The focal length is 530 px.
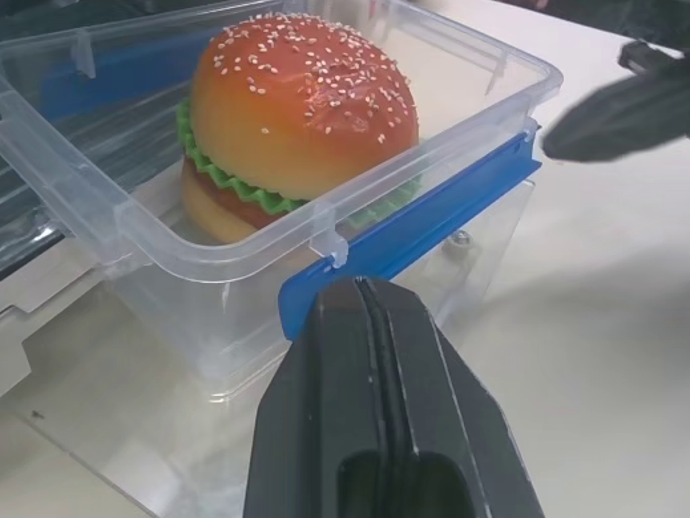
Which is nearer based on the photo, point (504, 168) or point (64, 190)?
point (64, 190)

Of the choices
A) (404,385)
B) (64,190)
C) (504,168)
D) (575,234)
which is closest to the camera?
(404,385)

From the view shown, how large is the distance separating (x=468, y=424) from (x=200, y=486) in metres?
0.139

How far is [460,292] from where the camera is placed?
0.815 feet

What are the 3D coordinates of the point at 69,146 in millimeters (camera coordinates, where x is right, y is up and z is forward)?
(-74, 30, 138)

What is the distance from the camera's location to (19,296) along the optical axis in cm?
15.6

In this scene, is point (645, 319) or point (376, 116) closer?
point (376, 116)

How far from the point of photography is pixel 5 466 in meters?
0.169

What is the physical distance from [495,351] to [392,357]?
0.556ft

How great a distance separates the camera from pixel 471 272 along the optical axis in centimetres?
25.8

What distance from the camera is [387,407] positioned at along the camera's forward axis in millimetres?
63

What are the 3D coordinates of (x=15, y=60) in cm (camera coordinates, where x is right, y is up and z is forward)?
(-11.4, 6.9, 17.6)

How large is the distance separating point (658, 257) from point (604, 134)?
118mm

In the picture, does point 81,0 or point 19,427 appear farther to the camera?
point 81,0

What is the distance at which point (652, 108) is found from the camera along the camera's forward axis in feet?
0.633

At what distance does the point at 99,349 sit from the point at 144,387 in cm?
2.7

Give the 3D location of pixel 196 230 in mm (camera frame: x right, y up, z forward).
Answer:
(-61, 12, 212)

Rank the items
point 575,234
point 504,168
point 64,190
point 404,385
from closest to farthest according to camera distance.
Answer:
point 404,385, point 64,190, point 504,168, point 575,234

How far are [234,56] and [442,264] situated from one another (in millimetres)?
138

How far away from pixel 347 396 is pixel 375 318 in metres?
0.016

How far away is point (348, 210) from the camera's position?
5.67 inches

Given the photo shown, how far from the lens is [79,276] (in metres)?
0.171

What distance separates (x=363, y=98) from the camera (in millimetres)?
181
